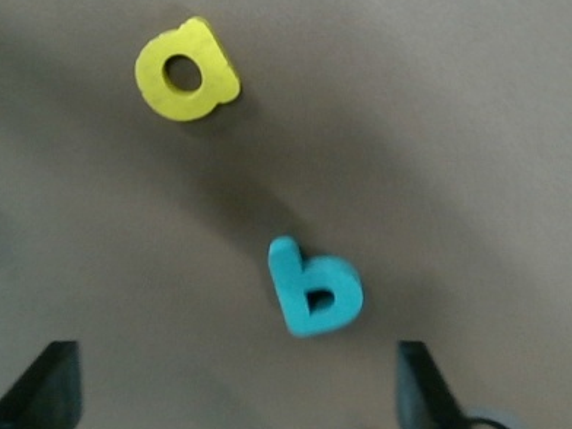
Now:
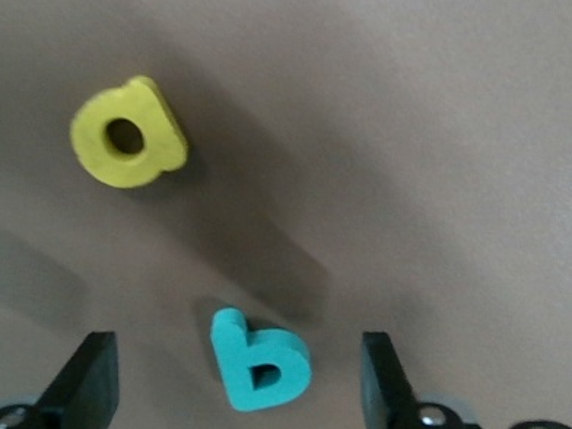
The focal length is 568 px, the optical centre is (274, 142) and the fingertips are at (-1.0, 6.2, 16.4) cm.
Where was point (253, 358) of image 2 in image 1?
[308, 283]
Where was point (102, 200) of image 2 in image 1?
[163, 134]
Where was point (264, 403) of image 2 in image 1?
[319, 327]
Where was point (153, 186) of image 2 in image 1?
[209, 119]
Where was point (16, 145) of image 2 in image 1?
[85, 85]
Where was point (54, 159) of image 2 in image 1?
[118, 97]
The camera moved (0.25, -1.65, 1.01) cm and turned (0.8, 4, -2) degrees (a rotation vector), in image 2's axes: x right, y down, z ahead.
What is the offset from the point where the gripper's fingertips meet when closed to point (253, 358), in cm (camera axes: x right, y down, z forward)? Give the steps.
Same point in image 1: (308, 283)
Lens distortion: small
Without the rotation = (308, 283) rotated by (-0.8, -4, 2) degrees = (263, 292)
Disparity in y = 292 - 358 = -66 px
Pixels from centre = 292 - 142 = 150 px
Depth = (focal length * move down - pixels from centre * move ahead) / disparity = (568 * (-1.65) - 150 * 1.01) / (-66) = (-937.2 - 151.5) / (-66) = -1088.7 / (-66) = 16.5 cm
Right of the camera = (x - centre x) * depth / focal length = (253 - 274) * 16.5 / 568 = -0.6 cm
Down from the camera = (y - centre y) * depth / focal length = (358 - 142) * 16.5 / 568 = 6.3 cm
Offset = (right, down, depth) - fingertips = (-0.6, 6.3, 16.5) - (-1.0, 6.2, 16.4) = (0.4, 0.1, 0.1) cm
Between the fingers? yes
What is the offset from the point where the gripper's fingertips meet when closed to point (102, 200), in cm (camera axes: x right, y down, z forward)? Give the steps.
Same point in image 1: (163, 134)
Lens distortion: small
Without the rotation = (163, 134) rotated by (-0.8, -4, 2) degrees = (121, 137)
Disparity in y = 137 - 200 = -63 px
Pixels from centre = 137 - 142 = -5 px
Depth = (focal length * move down - pixels from centre * move ahead) / disparity = (568 * (-1.65) - (-5) * 1.01) / (-63) = (-937.2 - (-5.05)) / (-63) = -932.15 / (-63) = 14.8 cm
Right of the camera = (x - centre x) * depth / focal length = (102 - 274) * 14.8 / 568 = -4.5 cm
Down from the camera = (y - centre y) * depth / focal length = (200 - 142) * 14.8 / 568 = 1.5 cm
Offset = (right, down, depth) - fingertips = (-4.5, 1.5, 14.8) - (-1.0, 6.2, 16.4) = (-3.5, -4.7, -1.6) cm
Between the fingers? no
